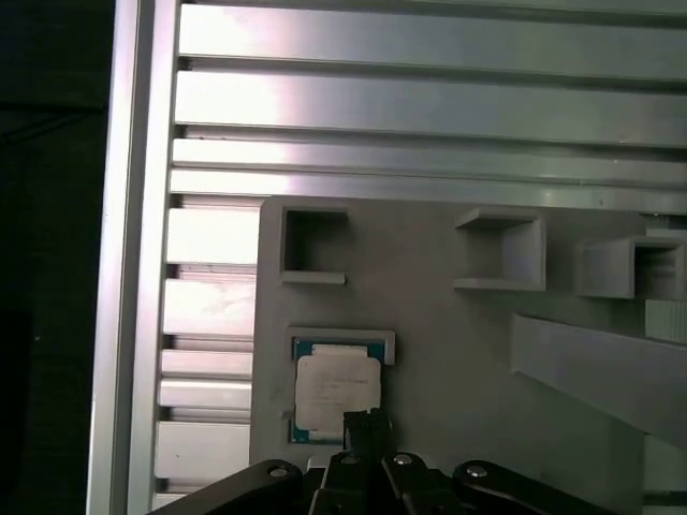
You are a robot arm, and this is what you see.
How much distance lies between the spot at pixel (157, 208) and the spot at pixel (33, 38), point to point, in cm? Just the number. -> 120.3
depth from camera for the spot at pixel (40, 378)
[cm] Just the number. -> 104.8
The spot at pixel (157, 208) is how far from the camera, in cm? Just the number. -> 24.2
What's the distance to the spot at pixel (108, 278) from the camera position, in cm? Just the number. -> 23.9
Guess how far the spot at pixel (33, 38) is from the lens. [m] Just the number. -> 1.075
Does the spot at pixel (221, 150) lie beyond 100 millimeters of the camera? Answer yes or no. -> Yes
